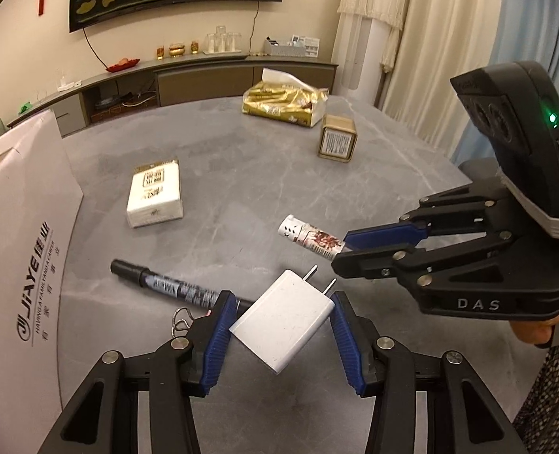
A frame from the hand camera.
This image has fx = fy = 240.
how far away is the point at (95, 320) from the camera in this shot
About 13.7 centimetres.

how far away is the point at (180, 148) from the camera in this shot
About 30.7 centimetres.

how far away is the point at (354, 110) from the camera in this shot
About 49.4 centimetres.

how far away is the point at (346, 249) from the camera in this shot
About 16.3 centimetres.

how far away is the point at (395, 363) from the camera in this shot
About 6.3 centimetres.

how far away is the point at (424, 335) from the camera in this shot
About 15.4 centimetres.

